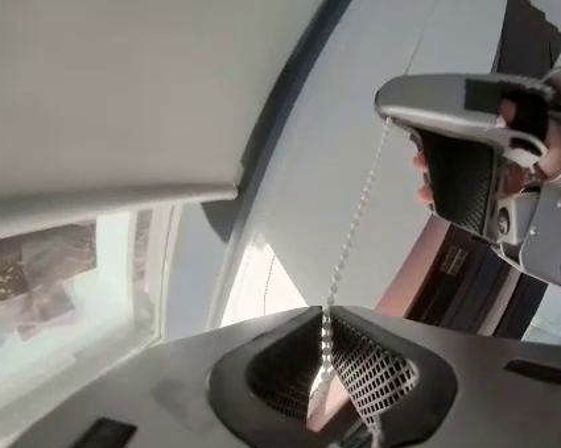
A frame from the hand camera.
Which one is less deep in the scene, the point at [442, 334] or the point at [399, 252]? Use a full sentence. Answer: Between the point at [442, 334] and the point at [399, 252], the lens is nearest to the point at [442, 334].
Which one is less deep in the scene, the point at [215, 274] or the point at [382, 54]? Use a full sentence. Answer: Between the point at [215, 274] and the point at [382, 54], the lens is nearest to the point at [382, 54].
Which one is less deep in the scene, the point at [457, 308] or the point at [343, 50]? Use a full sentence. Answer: Between the point at [457, 308] and the point at [343, 50], the lens is nearest to the point at [343, 50].
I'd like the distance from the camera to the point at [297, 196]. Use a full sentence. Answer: The camera sees the point at [297, 196] at a depth of 11.4 inches.
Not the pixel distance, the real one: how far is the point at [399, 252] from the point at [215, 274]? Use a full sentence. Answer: As the crow flies, the point at [399, 252] to the point at [215, 274] is 11.6 inches.
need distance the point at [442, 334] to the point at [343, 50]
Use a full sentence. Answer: The point at [442, 334] and the point at [343, 50] are 13.5 inches apart.
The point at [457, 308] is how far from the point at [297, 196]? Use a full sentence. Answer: From the point at [297, 196] to the point at [457, 308] it is 13.9 inches.
